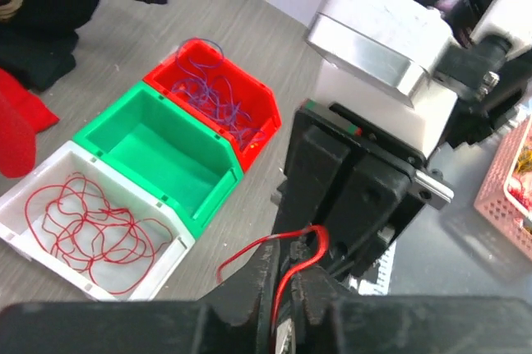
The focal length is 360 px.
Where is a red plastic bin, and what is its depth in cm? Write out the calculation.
Pixel: (248, 94)
Edge pixels: (172, 54), (268, 140)
Size in the image = sqrt((268 - 172)^2 + (140 - 54)^2) = 129 px
Actual size ≈ 18.0 cm
Depth = focal length * actual size / size in the image = 360 * 18.0 / 129 = 50.2 cm
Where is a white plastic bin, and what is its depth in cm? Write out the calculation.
Pixel: (4, 219)
Edge pixels: (56, 272), (122, 176)
Size in the image = sqrt((122 - 56)^2 + (272 - 176)^2) = 116 px
Actual size ≈ 12.0 cm
Depth = focal length * actual size / size in the image = 360 * 12.0 / 116 = 37.2 cm
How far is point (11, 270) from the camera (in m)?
0.395
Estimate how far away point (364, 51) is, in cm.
10.9
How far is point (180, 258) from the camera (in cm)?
43.9
